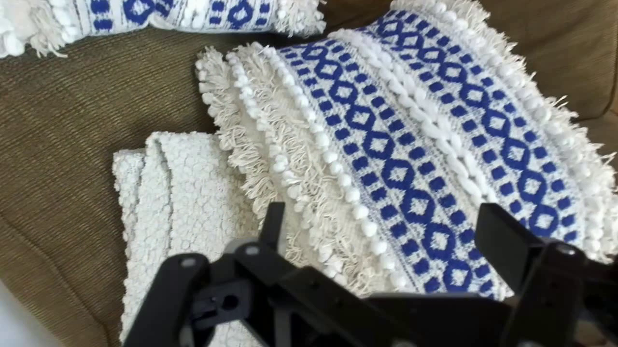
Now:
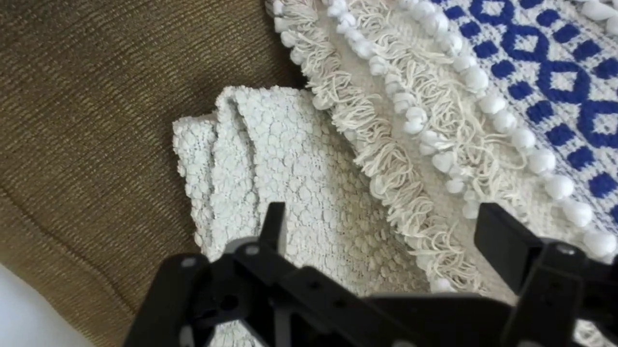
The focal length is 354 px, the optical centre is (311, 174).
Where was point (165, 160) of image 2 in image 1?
[106, 179]
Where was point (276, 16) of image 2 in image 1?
[200, 82]
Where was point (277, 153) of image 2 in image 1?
[189, 179]
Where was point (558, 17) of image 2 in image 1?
[384, 102]
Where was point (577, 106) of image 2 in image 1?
[383, 161]
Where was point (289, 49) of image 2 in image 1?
[208, 105]
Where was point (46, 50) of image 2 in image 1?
[26, 101]
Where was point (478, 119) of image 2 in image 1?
[320, 165]
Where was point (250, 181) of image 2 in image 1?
[167, 197]
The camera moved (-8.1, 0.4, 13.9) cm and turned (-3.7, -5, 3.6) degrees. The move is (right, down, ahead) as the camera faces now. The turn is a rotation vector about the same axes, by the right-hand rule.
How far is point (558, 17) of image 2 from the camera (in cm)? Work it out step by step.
In image 1: (384, 102)
Lens distortion: small
With the camera's turn undone = (384, 102) rotated by (3.7, 5, -3.6) degrees = (413, 70)
Parallax in x = 413 - 558 = -145 px
Pixels from centre = 413 - 311 = 102 px
Depth = (focal length * move right - pixels from centre * move ahead) / parallax = (354 * (-8.1) - 102 * 13.9) / (-145) = (-2867.4 - 1417.8) / (-145) = -4285.2 / (-145) = 29.6 cm
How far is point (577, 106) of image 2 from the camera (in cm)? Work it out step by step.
In image 1: (383, 161)
Lens distortion: small
With the camera's turn undone = (383, 161) rotated by (3.7, 5, -3.6) degrees = (415, 132)
Parallax in x = 415 - 577 = -162 px
Pixels from centre = 415 - 311 = 104 px
Depth = (focal length * move right - pixels from centre * move ahead) / parallax = (354 * (-8.1) - 104 * 13.9) / (-162) = (-2867.4 - 1445.6) / (-162) = -4313 / (-162) = 26.6 cm
